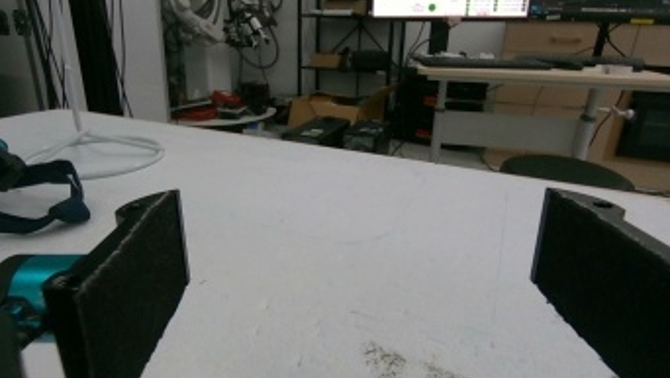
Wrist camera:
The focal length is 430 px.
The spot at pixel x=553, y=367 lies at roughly 0.18 m from the camera.
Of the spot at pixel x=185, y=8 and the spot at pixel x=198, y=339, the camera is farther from the spot at pixel x=185, y=8.
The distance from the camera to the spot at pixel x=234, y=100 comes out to 2.93 m.
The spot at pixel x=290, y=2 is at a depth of 3.27 m.
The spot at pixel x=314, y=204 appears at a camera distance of 0.34 m.
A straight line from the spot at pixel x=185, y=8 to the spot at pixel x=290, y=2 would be 0.94 m long.
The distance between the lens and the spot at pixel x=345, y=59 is 3.10 m.
